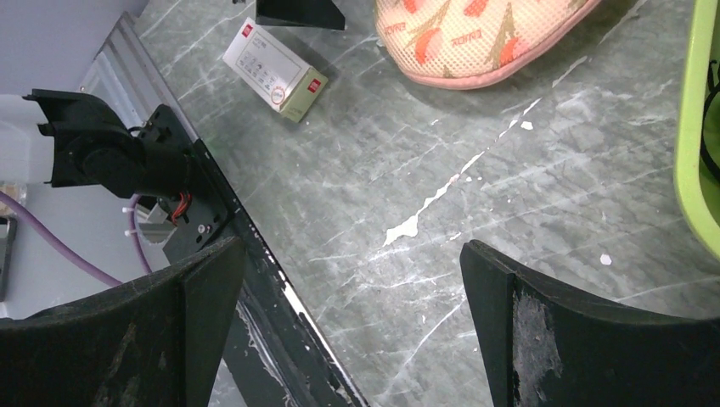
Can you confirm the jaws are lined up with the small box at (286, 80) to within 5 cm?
No

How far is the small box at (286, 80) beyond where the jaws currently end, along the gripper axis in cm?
23.1

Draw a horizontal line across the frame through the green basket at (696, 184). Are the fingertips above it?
No

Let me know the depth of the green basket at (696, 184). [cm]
17.4

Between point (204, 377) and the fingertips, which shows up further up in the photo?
The fingertips

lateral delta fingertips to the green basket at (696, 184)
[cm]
right 16.3

